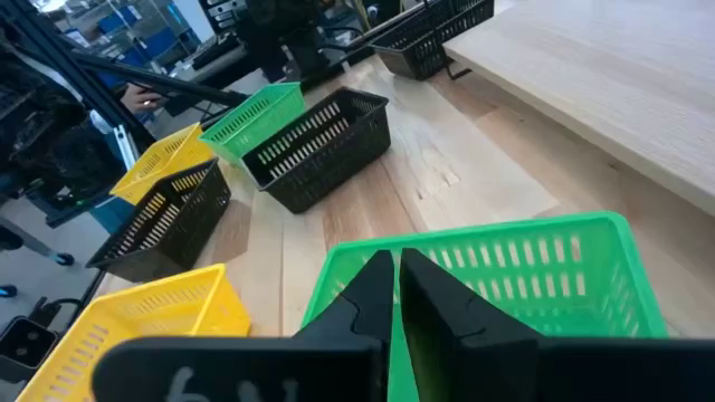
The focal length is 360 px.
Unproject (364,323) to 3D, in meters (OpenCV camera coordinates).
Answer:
(0.000, 0.021, 0.062)

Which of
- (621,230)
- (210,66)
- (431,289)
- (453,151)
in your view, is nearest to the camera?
(431,289)

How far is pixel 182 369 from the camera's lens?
3.5cm

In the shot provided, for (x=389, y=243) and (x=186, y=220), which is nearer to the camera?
(x=389, y=243)

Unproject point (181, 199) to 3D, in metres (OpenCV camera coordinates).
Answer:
(-0.256, -0.005, 0.508)

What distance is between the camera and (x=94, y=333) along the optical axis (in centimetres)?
30.5

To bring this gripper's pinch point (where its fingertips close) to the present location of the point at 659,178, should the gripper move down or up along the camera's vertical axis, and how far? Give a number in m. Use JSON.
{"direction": "up", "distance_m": 0.031}

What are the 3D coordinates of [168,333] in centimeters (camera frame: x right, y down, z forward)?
(-17.3, 11.6, 32.0)

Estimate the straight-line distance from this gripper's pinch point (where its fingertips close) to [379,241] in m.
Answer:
0.099

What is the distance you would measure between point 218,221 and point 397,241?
0.312m

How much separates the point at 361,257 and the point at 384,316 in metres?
0.151

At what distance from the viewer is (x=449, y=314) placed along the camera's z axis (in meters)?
0.066

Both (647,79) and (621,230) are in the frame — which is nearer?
(621,230)

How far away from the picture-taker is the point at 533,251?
17.5 cm

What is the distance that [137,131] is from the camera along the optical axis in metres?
0.687

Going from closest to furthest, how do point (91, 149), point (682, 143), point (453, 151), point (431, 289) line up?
point (431, 289)
point (682, 143)
point (453, 151)
point (91, 149)

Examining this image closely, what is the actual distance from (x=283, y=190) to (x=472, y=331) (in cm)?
30.7

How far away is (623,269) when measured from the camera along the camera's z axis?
14.1 cm

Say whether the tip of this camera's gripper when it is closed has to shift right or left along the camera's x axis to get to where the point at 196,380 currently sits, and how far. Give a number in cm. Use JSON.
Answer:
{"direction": "left", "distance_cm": 2.7}

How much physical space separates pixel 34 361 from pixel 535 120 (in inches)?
21.15

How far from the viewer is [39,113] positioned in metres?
0.607

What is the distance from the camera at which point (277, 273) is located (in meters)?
0.320

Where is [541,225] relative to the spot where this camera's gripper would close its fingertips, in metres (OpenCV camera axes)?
(0.072, -0.008, 0.058)

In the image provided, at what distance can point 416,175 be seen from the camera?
0.330 metres

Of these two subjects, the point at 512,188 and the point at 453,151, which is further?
the point at 453,151

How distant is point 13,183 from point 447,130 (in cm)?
81.9
